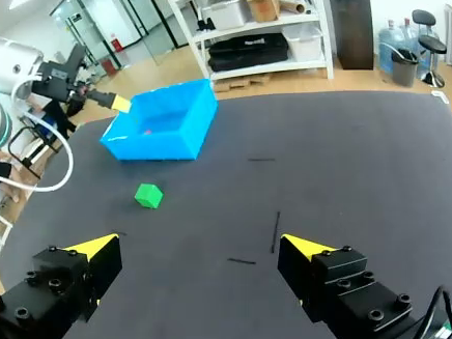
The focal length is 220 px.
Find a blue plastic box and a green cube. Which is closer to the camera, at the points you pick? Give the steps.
Blue plastic box: at (167, 122), depth ≈ 52.2 cm
Green cube: at (148, 195), depth ≈ 34.8 cm
Compare the depths: 34.8 < 52.2
Closer: green cube
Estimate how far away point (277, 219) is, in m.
0.27
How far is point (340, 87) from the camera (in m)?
1.40
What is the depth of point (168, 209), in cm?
35.0
